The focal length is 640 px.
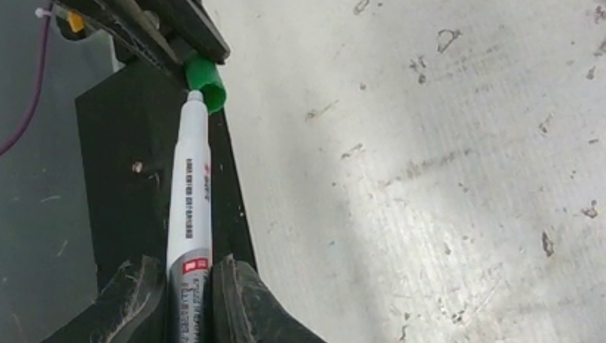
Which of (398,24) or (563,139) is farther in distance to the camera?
(398,24)

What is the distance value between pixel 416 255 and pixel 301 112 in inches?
4.52

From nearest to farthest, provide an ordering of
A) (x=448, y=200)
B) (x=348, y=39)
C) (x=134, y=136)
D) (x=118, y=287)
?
1. (x=118, y=287)
2. (x=448, y=200)
3. (x=348, y=39)
4. (x=134, y=136)

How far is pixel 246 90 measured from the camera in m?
0.43

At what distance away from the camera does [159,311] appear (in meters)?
0.11

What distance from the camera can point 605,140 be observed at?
0.32m

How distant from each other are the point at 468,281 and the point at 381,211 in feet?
0.20

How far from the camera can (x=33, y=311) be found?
1.580ft

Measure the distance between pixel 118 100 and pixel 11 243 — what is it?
16.1 centimetres

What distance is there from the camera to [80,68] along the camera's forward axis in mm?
518

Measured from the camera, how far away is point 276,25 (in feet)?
1.40

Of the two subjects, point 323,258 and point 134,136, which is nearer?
point 323,258

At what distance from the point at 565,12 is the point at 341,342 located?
0.20m

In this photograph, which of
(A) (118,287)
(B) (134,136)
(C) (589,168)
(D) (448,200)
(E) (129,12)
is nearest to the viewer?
(A) (118,287)

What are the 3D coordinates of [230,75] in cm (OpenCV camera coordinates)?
(-5.0, -6.5, 43.8)

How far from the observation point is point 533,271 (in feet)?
1.04

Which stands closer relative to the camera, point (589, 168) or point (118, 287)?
point (118, 287)

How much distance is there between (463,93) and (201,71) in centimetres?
18.2

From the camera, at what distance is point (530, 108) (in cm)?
33.8

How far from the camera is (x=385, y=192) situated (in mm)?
364

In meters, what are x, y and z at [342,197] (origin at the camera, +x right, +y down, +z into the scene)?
(0.021, 0.015, 0.375)

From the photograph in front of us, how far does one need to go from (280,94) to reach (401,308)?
0.15 meters

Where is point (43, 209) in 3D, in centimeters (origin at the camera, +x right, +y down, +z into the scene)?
(-21.4, 3.1, 50.2)
